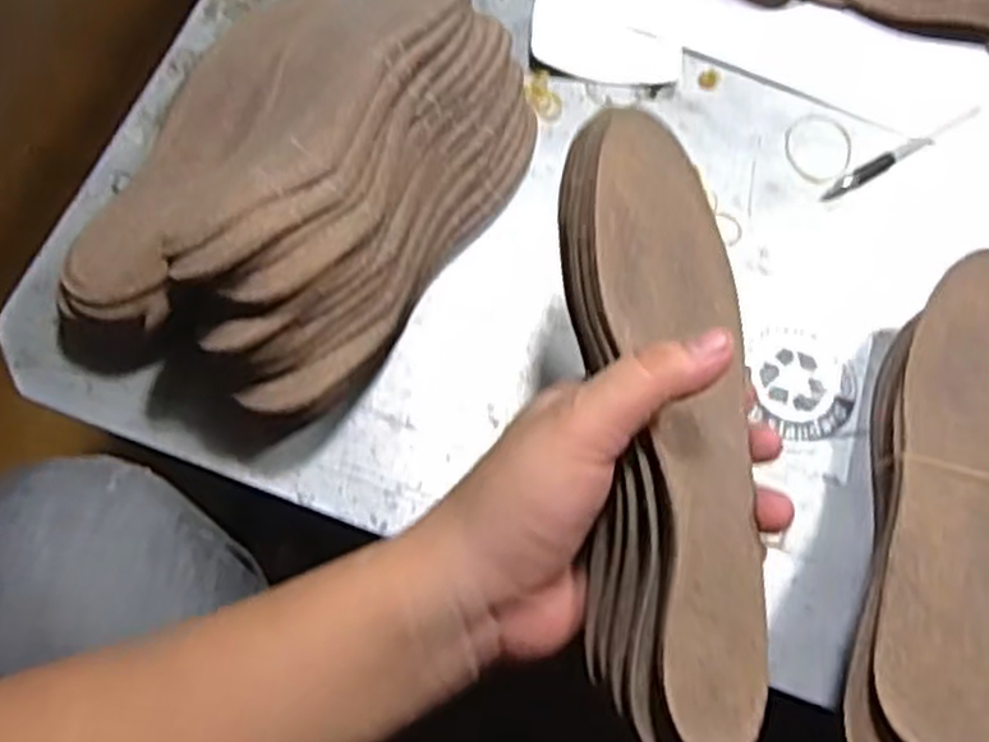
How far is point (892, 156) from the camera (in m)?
0.572
